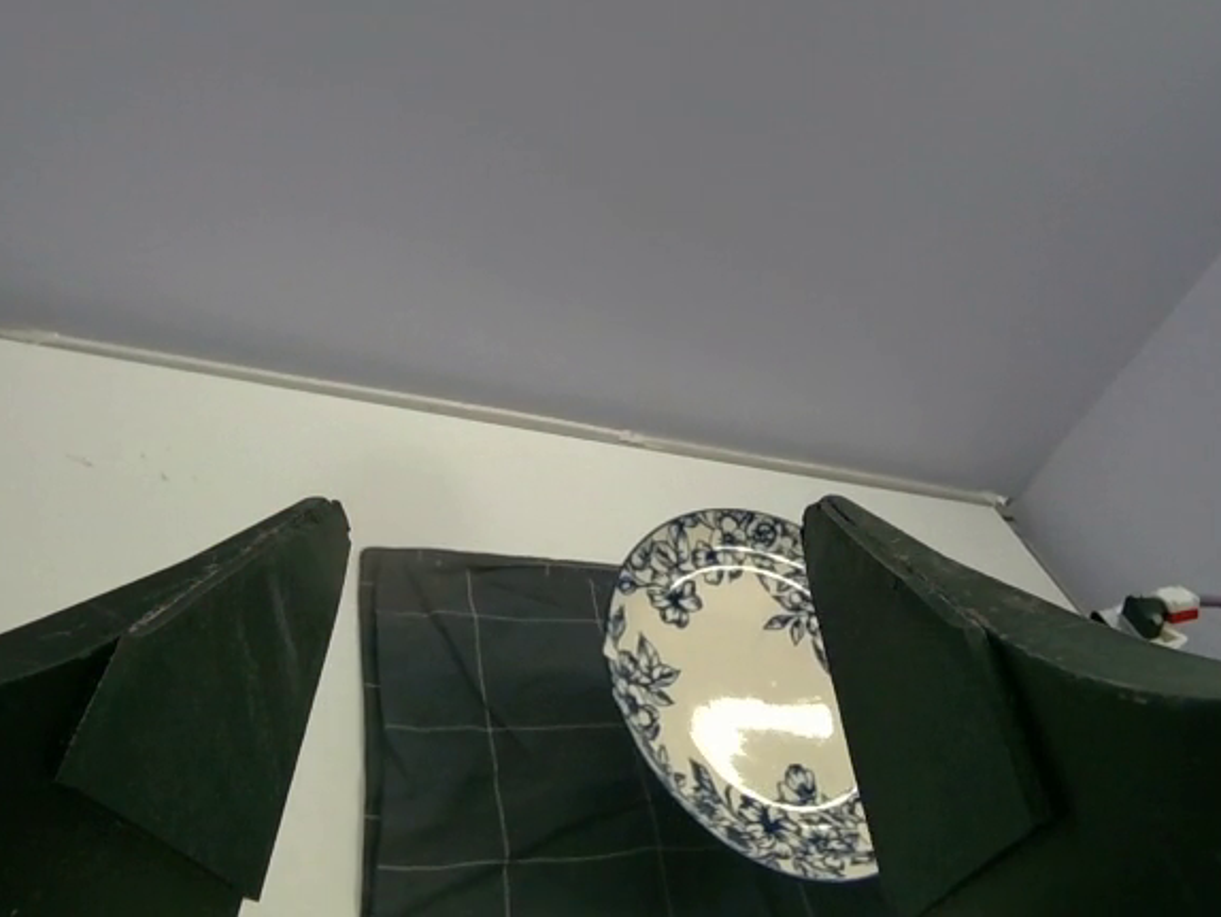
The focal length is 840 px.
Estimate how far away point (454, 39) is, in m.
0.618
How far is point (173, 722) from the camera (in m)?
0.091
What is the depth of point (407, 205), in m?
0.687
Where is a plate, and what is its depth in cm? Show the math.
Pixel: (722, 688)
Edge pixels: (684, 516), (764, 865)
Apparent size = √((764 - 684)² + (865 - 516)²) = 358 px
Actual size ≈ 19.0 cm
Depth = focal length × actual size / apparent size = 840 × 19.0 / 358 = 44.6 cm
